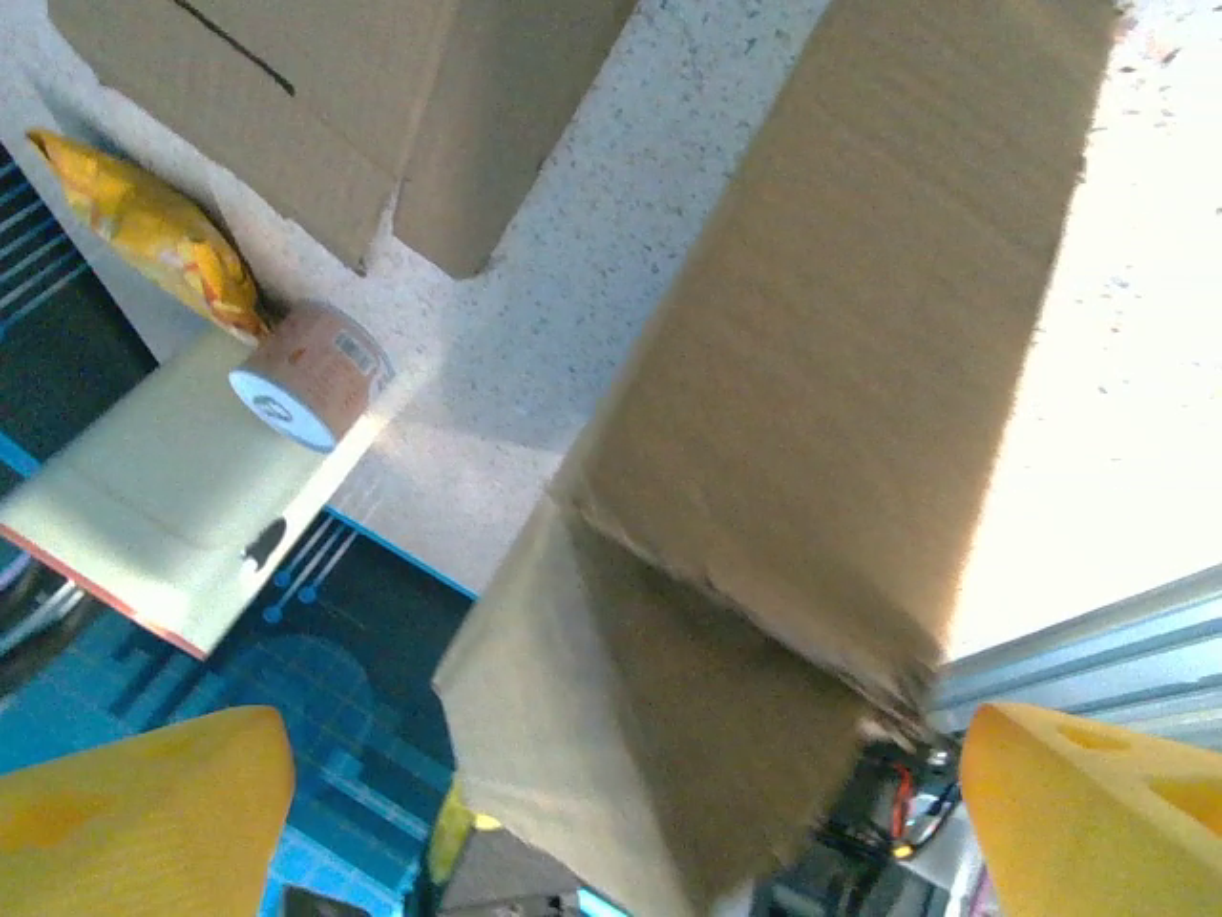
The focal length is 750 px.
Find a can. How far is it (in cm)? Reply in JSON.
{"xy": [312, 377], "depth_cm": 43.4}
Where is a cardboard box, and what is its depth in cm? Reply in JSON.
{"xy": [722, 591], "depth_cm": 8.4}
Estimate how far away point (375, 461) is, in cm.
64.6
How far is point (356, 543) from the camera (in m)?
0.923
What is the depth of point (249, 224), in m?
0.421
